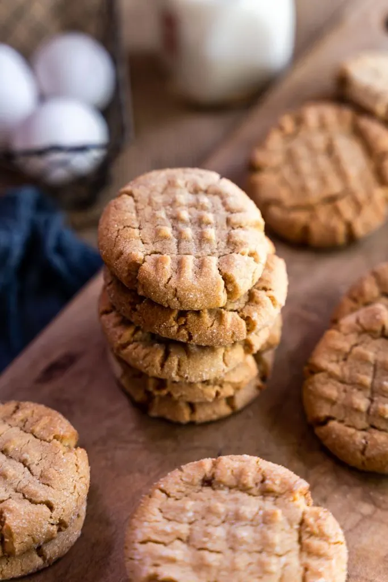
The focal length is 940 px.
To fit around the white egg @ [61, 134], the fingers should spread 4.3 centimeters.
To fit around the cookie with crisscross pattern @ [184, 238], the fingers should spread 6.6 centimeters.
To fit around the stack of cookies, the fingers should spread 7.5 centimeters.
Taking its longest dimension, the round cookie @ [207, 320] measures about 6.2 centimeters.
